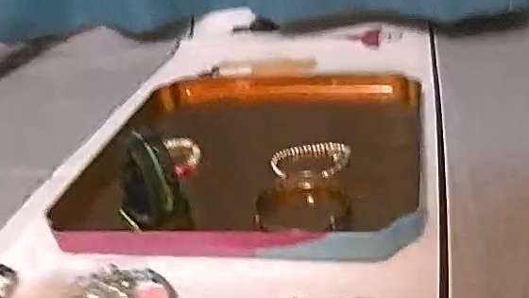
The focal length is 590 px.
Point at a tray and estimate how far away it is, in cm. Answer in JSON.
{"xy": [237, 120], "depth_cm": 51.3}
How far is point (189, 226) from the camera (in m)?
0.385
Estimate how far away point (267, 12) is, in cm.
67.7
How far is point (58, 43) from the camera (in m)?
0.875
